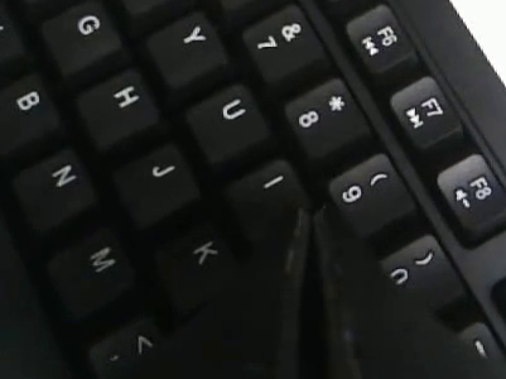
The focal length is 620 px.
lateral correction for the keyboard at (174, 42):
left
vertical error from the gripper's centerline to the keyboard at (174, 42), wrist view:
up: 40 millimetres
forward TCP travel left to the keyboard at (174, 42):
34 millimetres
